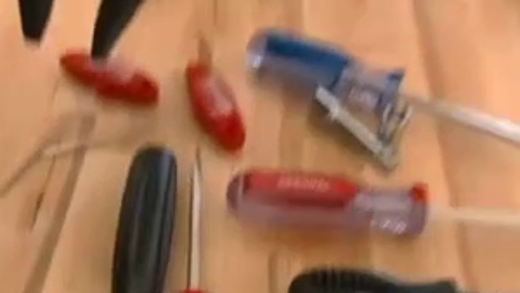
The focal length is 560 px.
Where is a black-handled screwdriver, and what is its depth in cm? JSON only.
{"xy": [144, 231], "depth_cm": 28.5}
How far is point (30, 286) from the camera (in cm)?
29.3
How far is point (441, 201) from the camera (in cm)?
33.3
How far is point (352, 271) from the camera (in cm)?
27.5
